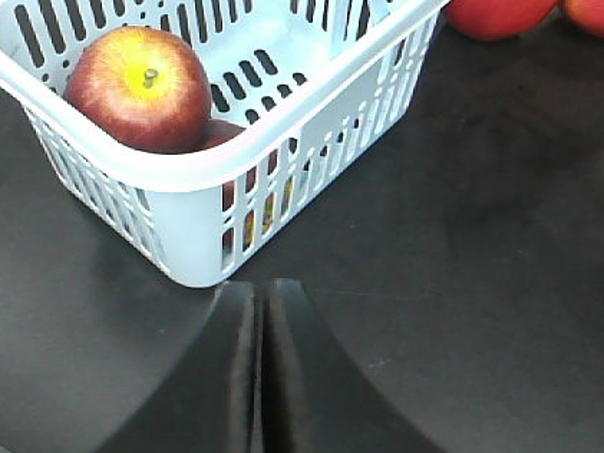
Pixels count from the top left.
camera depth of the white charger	not in the image
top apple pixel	(138, 88)
